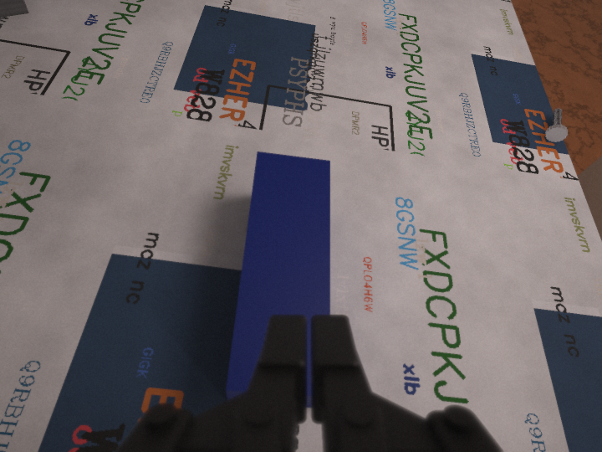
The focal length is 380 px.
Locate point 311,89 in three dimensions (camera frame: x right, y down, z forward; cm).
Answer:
(0.8, -10.4, 29.6)

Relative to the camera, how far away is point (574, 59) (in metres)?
1.673

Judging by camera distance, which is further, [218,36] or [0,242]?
[218,36]

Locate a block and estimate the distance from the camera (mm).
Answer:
(282, 258), 175 mm

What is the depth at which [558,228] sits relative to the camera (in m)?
0.260

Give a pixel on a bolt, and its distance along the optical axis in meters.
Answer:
(557,129), 0.295 meters

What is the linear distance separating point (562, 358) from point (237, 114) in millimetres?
250

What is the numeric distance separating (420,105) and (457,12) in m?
0.155

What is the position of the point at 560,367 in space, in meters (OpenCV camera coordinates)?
(0.142, 0.077, 0.210)

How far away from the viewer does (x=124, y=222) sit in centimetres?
21.7

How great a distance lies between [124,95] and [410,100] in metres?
0.212

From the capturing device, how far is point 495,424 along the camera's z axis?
190mm

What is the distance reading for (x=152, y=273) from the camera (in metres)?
0.204

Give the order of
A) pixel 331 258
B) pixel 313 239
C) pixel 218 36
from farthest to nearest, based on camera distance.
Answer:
pixel 218 36 > pixel 331 258 > pixel 313 239

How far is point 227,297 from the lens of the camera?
203 millimetres

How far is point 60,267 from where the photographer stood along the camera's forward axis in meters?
0.199

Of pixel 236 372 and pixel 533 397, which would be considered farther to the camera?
pixel 533 397

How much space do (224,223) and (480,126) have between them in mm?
215

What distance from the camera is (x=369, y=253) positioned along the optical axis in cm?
22.9
